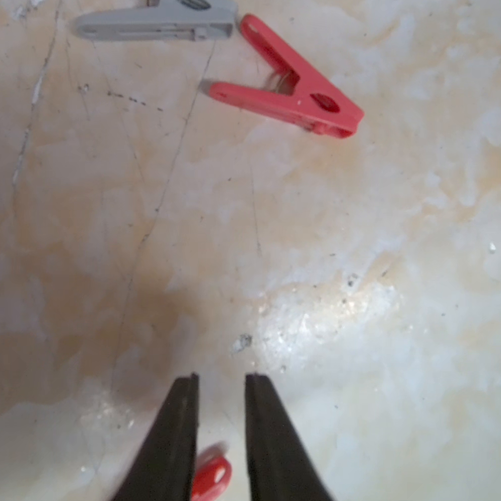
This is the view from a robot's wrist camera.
**Trimming the picture from its left side, which would disappear sooner: the grey clothespin at (185, 11) or the red clothespin at (316, 106)?
A) the red clothespin B) the grey clothespin**
B)

**Which side of the red clothespin at (316, 106), right or left in the camera view, faces away from the grey clothespin at (185, 11)?
A) left B) right**
B)

**Scanning this photo from top to bottom, which do you reach first, the grey clothespin at (185, 11) or the red clothespin at (316, 106)?
A) the grey clothespin B) the red clothespin**
A)

